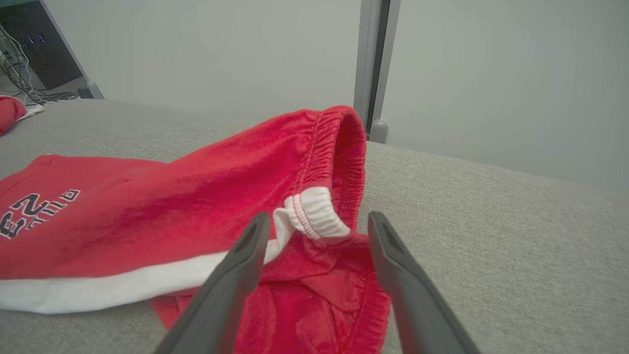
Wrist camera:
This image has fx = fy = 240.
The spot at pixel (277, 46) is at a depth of 0.543m.
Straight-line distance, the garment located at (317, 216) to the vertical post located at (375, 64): 0.517m.
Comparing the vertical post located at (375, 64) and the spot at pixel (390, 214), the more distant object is the vertical post located at (375, 64).
